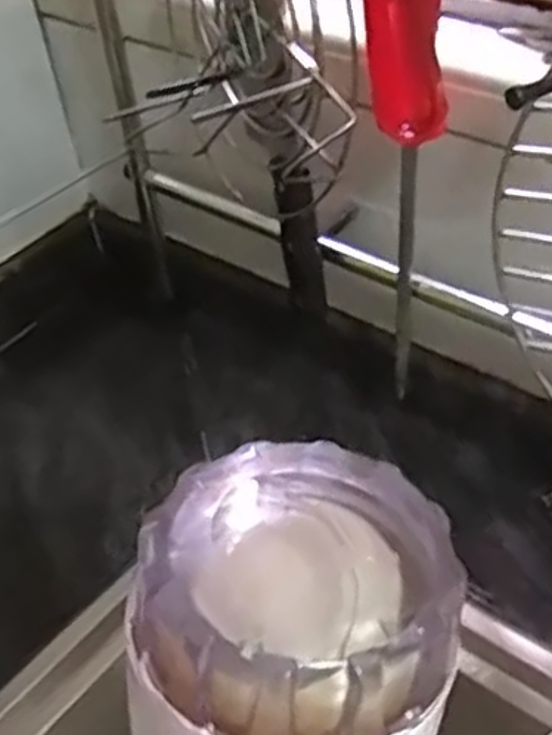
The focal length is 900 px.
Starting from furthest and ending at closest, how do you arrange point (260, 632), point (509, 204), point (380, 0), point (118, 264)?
point (118, 264), point (509, 204), point (380, 0), point (260, 632)

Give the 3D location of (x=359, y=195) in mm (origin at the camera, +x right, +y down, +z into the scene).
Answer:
(54, -111, 576)

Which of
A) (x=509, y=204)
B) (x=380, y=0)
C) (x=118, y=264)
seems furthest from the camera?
(x=118, y=264)

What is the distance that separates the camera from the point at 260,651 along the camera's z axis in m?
0.147

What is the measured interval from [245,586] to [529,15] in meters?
0.442

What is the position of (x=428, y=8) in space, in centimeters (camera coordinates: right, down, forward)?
(7.2, -17.0, 42.1)

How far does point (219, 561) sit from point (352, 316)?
49.6cm

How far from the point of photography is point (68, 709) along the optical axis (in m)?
0.529

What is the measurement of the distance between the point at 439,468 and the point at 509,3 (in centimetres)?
31.4

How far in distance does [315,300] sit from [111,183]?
0.878 feet

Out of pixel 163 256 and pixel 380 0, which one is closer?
pixel 380 0

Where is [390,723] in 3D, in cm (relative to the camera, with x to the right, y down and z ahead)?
(2.0, 6.1, 15.4)

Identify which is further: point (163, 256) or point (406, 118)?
point (163, 256)

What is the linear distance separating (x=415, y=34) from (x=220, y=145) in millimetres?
177

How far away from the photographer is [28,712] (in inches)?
20.61

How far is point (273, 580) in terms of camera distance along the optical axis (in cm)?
15.4

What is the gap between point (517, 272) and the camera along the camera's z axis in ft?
1.574

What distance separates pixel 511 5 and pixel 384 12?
4.83 inches

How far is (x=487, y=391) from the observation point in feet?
1.884

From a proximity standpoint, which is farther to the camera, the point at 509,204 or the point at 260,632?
the point at 509,204

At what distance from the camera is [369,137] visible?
554mm

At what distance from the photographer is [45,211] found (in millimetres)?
737

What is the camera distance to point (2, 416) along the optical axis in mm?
729
